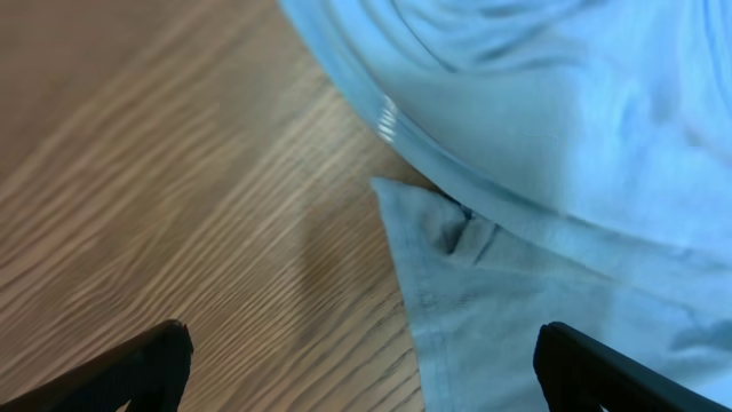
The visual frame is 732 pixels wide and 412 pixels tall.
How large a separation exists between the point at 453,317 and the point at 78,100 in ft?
0.726

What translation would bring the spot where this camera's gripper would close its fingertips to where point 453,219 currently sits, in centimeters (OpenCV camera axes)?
(4.5, -2.8, 8.7)

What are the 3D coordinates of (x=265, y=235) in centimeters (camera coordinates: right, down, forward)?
(-4.9, 1.6, 19.0)

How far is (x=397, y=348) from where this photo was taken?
0.192 metres

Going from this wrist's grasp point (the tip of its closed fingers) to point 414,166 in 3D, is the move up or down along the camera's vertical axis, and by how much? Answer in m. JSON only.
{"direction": "up", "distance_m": 0.053}

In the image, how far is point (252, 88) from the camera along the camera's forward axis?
7.11 inches

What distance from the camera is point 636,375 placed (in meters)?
0.064

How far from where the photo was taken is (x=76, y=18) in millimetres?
182

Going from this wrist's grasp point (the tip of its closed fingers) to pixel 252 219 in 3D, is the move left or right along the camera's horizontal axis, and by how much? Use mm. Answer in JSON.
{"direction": "left", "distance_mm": 56}

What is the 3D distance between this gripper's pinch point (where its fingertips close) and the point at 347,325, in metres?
0.102

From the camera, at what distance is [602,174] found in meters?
0.173

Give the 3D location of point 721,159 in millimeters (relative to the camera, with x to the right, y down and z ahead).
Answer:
(164, -20, 168)

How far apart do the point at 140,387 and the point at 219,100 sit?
0.142m

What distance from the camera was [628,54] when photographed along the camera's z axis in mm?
166

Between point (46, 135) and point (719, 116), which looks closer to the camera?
point (719, 116)

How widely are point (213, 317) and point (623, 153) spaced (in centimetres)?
22.0

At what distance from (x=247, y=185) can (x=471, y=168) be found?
0.111 metres

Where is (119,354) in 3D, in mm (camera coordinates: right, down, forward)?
(-47, 29, 72)

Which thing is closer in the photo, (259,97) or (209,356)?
(259,97)

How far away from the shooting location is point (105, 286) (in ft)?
0.657

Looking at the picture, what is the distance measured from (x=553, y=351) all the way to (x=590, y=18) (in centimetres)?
15.3

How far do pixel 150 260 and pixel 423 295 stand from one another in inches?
5.71

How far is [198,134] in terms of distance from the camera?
18.6 centimetres

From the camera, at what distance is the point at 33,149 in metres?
0.193
